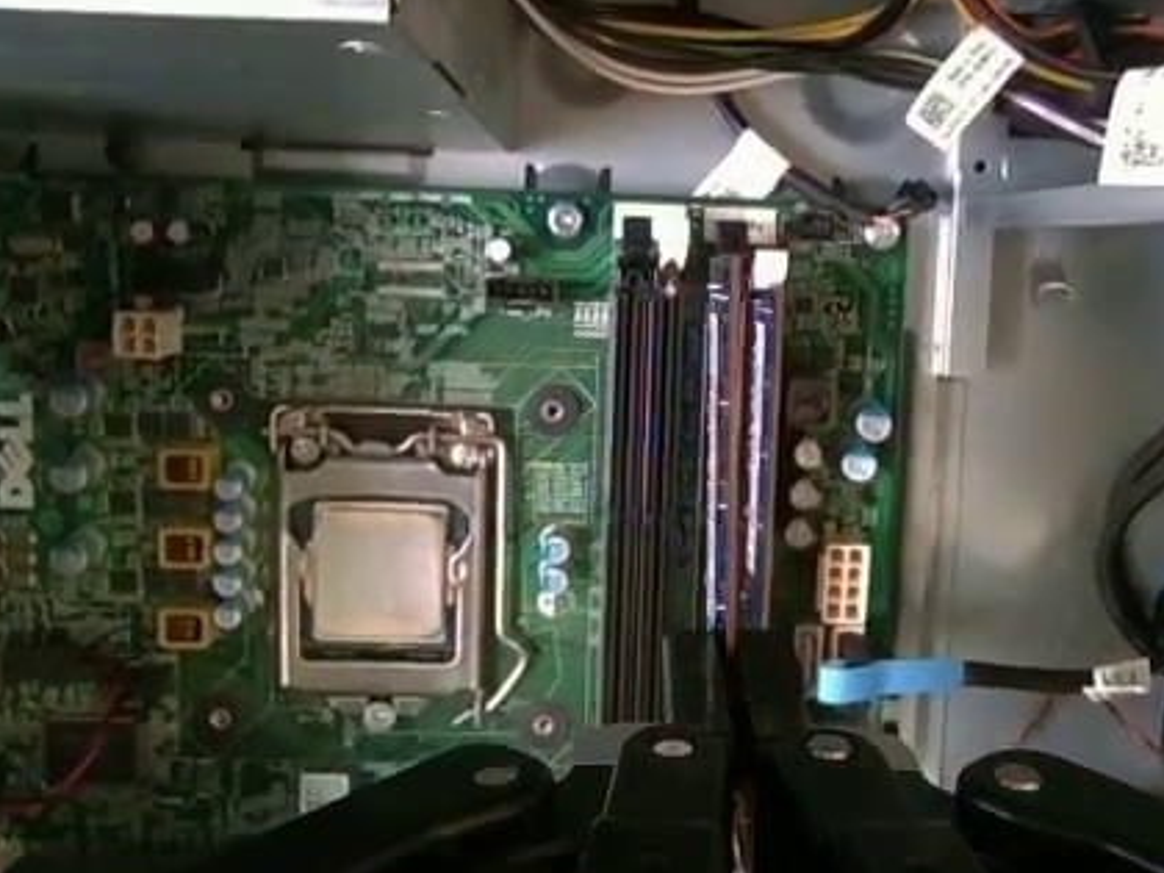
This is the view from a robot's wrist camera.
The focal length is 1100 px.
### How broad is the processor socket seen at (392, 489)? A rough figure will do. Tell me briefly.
From the image, the width of the processor socket seen at (392, 489) is estimated at 49mm.

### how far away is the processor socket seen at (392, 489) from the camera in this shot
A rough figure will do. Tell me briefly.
From the viewpoint of this photo, the processor socket seen at (392, 489) is 248mm away.

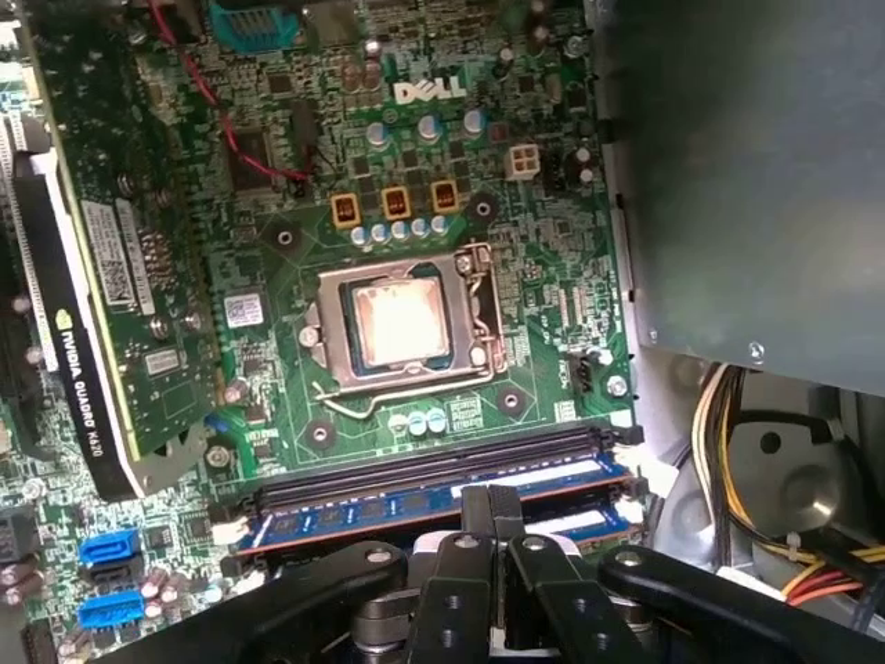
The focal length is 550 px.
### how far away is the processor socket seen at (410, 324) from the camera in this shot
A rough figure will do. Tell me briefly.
From the viewpoint of this photo, the processor socket seen at (410, 324) is 206mm away.

